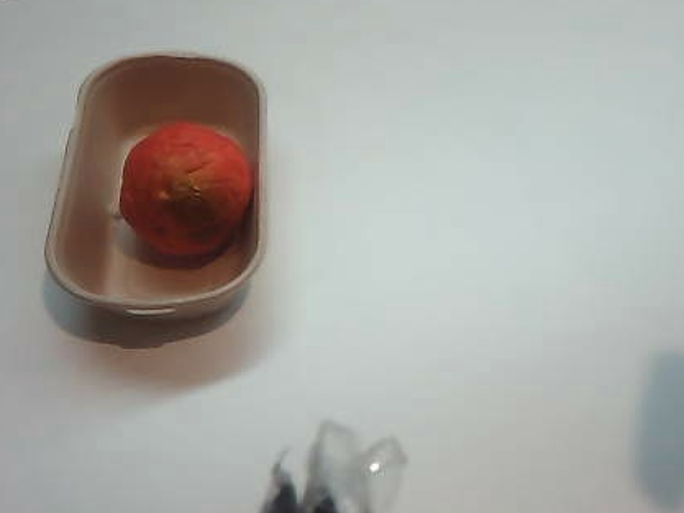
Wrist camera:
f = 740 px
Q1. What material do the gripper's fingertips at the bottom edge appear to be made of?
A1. Clear, translucent plastic or silicone

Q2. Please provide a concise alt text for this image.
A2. A round, reddish-orange object sits inside a tan, open container, with part of a gripper visible below.

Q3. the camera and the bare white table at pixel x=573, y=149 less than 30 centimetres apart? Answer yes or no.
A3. no

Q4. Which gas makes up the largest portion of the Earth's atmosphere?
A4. Nitrogen

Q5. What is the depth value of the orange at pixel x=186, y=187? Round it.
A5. 40 centimetres

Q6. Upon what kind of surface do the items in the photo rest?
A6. They rest on a plain, pale surface that resembles a white tabletop.

